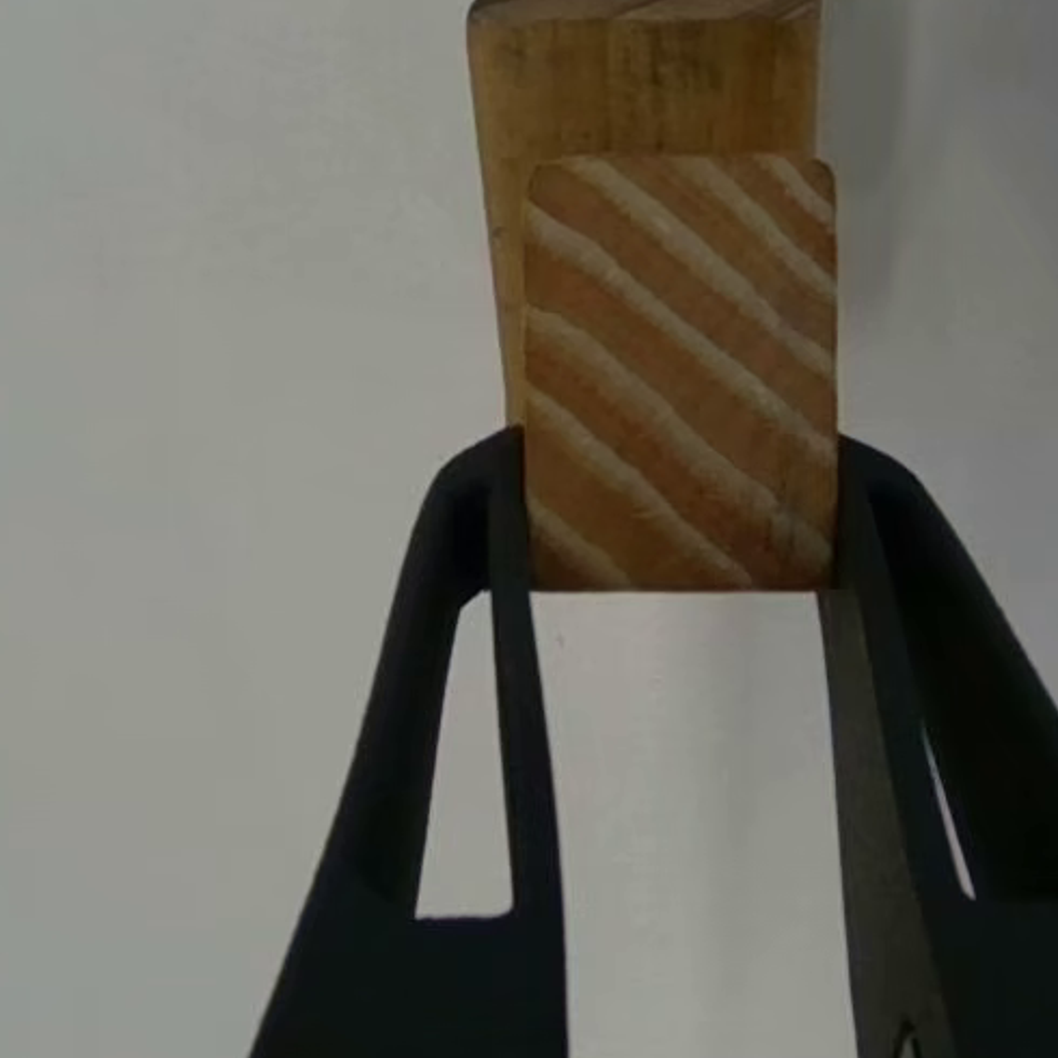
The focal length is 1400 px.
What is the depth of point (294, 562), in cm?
22.1
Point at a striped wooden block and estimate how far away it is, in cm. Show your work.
Position in the image: (681, 247)
Opposite edges: (677, 156), (677, 588)
Size in pixels = 588 − 156 = 432 px
Actual size ≈ 3.0 cm
Depth = focal length × actual size ÷ size in pixels = 1400 × 3.0 ÷ 432 = 9.7 cm
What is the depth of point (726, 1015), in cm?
27.2
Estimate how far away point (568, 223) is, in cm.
9.6
